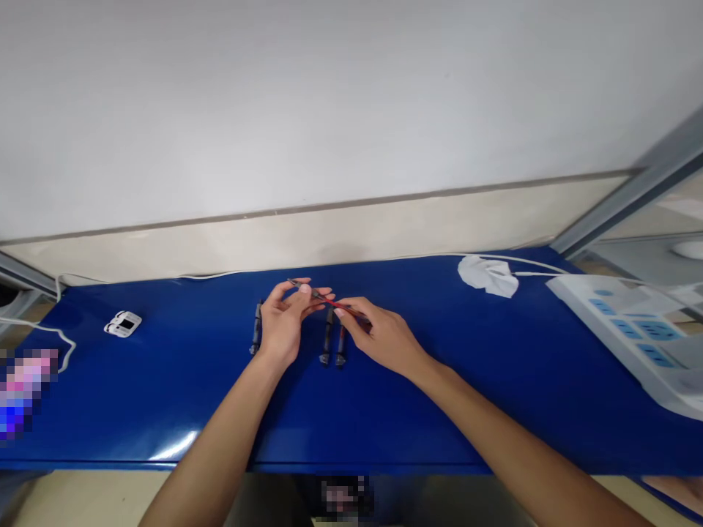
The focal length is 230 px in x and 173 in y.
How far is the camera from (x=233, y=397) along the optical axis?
0.269m

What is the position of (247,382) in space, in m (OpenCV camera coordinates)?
(-0.131, 0.204, 0.280)

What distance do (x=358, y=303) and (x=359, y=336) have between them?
0.060 m

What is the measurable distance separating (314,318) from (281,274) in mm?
160

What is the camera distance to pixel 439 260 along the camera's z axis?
0.568m

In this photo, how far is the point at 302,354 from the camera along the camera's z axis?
14.60 inches

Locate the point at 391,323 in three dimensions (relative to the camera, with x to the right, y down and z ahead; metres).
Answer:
(0.046, 0.104, 0.343)

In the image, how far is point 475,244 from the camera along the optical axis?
581 millimetres

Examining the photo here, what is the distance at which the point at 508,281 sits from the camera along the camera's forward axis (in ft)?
1.595

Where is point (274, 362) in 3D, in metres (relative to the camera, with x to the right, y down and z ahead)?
(-0.101, 0.175, 0.298)

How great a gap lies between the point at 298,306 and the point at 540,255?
1.803 feet

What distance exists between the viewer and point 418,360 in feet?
1.109

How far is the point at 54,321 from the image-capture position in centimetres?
36.0

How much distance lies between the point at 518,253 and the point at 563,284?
13.5 cm

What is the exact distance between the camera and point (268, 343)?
0.302m

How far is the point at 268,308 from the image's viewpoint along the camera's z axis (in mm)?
344
